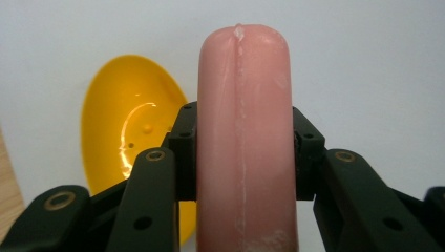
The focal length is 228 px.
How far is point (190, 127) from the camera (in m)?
0.086
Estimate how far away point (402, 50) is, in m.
0.238
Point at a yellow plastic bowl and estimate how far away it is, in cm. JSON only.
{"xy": [130, 120], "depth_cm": 17.0}
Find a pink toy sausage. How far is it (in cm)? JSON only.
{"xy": [244, 105], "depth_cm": 7.5}
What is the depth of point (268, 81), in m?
0.078
